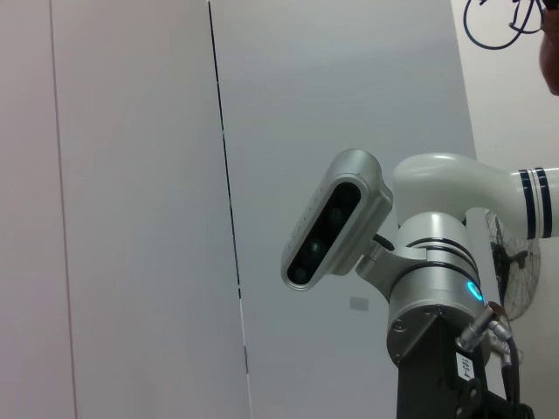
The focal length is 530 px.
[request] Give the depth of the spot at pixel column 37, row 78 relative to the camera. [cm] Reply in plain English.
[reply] The spot at pixel column 37, row 78 sits 50.6 centimeters from the camera.
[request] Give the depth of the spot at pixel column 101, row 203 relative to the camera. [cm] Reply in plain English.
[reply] The spot at pixel column 101, row 203 sits 57.4 centimeters from the camera.
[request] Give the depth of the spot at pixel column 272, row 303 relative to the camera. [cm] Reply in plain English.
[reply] The spot at pixel column 272, row 303 sits 89.2 centimeters from the camera.
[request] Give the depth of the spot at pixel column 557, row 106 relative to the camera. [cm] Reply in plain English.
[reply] The spot at pixel column 557, row 106 sits 228.9 centimeters from the camera.
